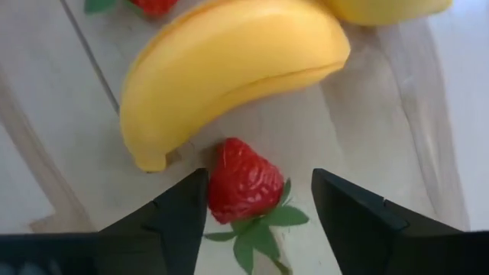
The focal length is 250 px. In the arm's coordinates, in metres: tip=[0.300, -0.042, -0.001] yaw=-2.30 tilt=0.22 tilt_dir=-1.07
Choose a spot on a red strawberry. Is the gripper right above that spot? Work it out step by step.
Red strawberry: at (244, 186)
Going straight down, the gripper lands at: (267, 180)
Gap right in the picture ≈ -0.011 m
Gap up in the picture ≈ 0.003 m
Picture right, in the arm's axes = (cos(yaw), sin(yaw)) = (cos(-2.30), sin(-2.30)) = (-0.666, -0.746)
Picture up, in the arm's axes = (-sin(yaw), cos(yaw)) = (0.746, -0.666)
Move = gap right * picture right + gap up * picture up = -0.011 * (-0.666, -0.746) + 0.003 * (0.746, -0.666) = (0.010, 0.006) m
New position = tip + move = (0.300, -0.042) + (0.010, 0.006) = (0.310, -0.036) m
Distance to move = sqrt(0.010^2 + 0.006^2) = 0.012 m
Lined up (within 0.02 m)? 0.012 < 0.02, so yes
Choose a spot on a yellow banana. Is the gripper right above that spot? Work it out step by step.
Yellow banana: at (230, 69)
Going straight down, the gripper lands at: (267, 180)
Gap right in the picture ≈ -0.016 m
Gap up in the picture ≈ 0.045 m
Picture right, in the arm's axes = (cos(yaw), sin(yaw)) = (cos(-2.30), sin(-2.30)) = (-0.666, -0.746)
Picture up, in the arm's axes = (-sin(yaw), cos(yaw)) = (0.746, -0.666)
Move = gap right * picture right + gap up * picture up = -0.016 * (-0.666, -0.746) + 0.045 * (0.746, -0.666) = (0.044, -0.018) m
New position = tip + move = (0.300, -0.042) + (0.044, -0.018) = (0.344, -0.060) m
Distance to move = sqrt(0.044^2 + (-0.018)^2) = 0.048 m
Lined up (within 0.02 m)? 0.048 >= 0.02, so no
